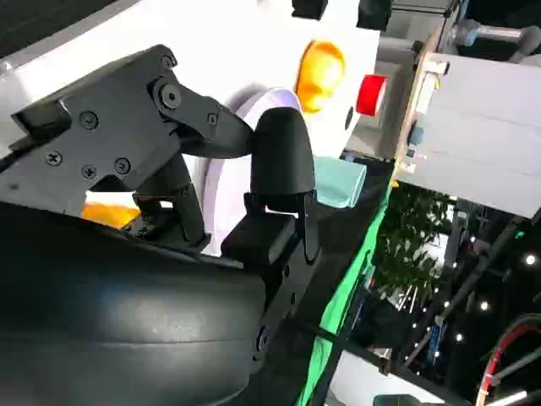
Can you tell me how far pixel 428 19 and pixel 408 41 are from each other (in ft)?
0.522

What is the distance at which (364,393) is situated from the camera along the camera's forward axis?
1.661 metres

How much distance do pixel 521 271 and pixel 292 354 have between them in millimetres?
4879

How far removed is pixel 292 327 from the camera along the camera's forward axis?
36.98 inches

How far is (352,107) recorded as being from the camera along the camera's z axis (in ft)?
2.558

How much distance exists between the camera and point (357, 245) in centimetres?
108.8

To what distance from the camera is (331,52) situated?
41.9 cm

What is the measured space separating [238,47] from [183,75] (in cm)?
7.7

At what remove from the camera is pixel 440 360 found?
5.164 m

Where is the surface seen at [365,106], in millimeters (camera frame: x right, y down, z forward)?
(230, -241, 801)

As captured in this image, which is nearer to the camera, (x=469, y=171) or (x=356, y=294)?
(x=356, y=294)

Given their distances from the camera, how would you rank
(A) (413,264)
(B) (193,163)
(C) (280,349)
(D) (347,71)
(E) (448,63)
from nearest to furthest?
(B) (193,163) → (D) (347,71) → (C) (280,349) → (E) (448,63) → (A) (413,264)

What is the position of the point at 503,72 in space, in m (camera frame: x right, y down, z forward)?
(1.344, -0.776, 1.894)

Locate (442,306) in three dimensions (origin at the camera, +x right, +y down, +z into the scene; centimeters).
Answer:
(258.5, 151.2, 494.9)

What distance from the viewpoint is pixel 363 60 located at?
72.2cm

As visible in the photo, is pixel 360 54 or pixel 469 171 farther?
pixel 469 171

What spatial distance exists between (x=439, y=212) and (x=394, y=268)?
2.984 ft

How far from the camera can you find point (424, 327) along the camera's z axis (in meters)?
4.975

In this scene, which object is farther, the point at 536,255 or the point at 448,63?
the point at 536,255

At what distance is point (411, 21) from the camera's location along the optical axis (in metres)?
2.082

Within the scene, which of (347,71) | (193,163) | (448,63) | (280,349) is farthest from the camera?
(448,63)

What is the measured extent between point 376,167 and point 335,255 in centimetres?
40.2

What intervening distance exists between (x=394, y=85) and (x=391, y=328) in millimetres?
2274
